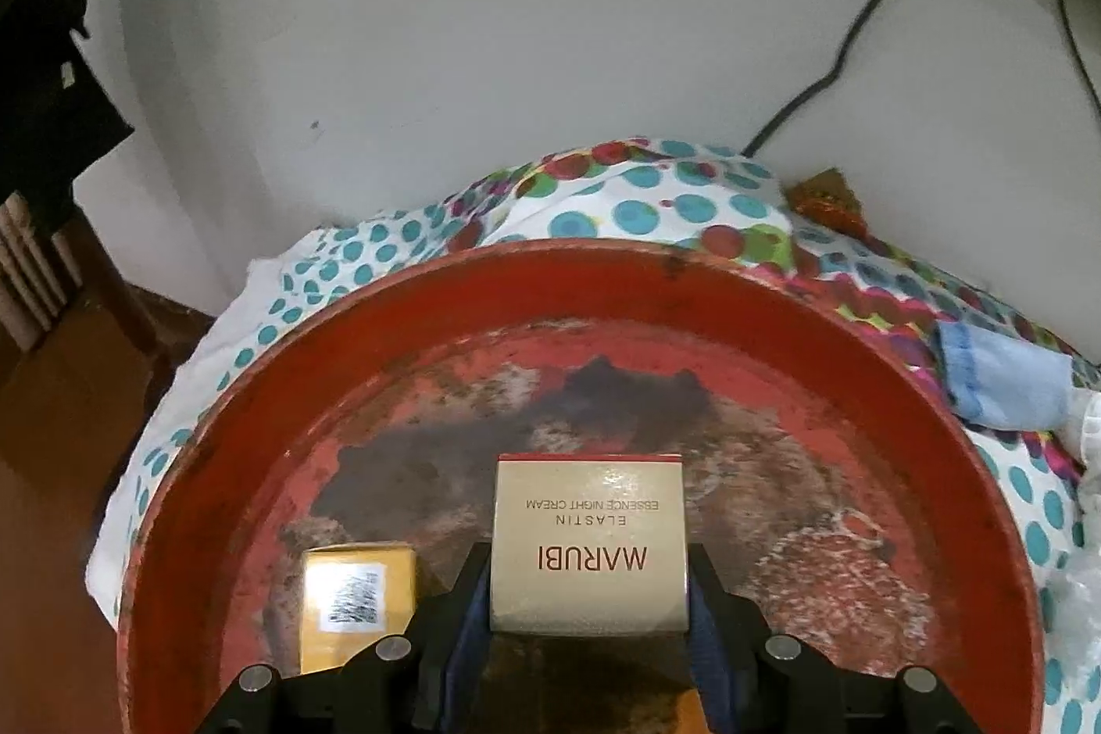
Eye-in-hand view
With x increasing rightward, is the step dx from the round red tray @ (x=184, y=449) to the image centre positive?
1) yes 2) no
1
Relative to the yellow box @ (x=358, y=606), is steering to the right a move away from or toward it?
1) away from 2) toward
1
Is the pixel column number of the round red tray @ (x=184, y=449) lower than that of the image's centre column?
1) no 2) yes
2
